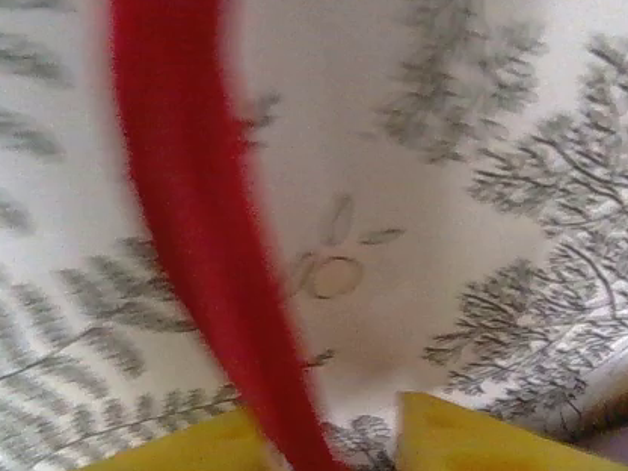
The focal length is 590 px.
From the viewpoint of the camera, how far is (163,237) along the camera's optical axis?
0.065m

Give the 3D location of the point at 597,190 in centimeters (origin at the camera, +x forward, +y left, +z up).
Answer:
(7.7, -3.8, 0.6)

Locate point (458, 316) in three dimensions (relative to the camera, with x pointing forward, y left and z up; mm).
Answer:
(89, -22, -12)

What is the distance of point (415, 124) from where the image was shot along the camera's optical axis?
0.063 meters

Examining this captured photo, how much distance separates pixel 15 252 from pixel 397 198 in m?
0.043

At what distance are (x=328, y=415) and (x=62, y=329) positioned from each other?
4.6cm

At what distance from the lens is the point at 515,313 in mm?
91

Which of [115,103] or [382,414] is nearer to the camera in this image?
[115,103]

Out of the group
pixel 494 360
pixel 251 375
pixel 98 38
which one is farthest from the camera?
pixel 494 360

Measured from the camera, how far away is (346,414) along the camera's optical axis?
0.328 feet

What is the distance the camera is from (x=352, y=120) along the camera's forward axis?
0.061 m

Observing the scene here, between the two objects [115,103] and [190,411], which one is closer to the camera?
[115,103]

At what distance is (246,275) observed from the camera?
70 mm

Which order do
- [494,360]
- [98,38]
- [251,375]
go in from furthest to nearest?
[494,360]
[251,375]
[98,38]

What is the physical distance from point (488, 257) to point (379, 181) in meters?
0.023

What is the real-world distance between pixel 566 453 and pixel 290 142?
0.049 meters

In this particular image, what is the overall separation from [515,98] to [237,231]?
3.4cm

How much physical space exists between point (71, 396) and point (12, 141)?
40 mm

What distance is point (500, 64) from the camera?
61mm

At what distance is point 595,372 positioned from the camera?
110mm

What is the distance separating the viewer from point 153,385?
0.083m

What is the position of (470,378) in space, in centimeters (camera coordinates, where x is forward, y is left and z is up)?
(10.1, -2.7, -2.4)
